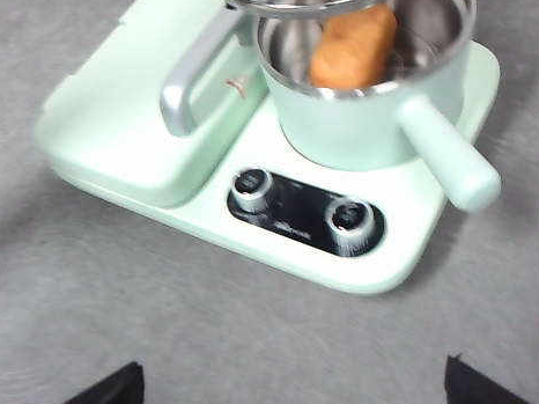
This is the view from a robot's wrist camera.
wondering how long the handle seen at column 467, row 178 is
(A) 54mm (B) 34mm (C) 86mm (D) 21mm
(C) 86mm
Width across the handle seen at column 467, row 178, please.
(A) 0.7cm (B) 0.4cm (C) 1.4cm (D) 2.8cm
(D) 2.8cm
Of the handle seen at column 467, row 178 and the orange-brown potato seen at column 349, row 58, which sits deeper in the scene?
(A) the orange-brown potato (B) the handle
(A) the orange-brown potato
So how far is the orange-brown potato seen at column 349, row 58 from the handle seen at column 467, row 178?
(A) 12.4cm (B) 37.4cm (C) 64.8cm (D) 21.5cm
(A) 12.4cm
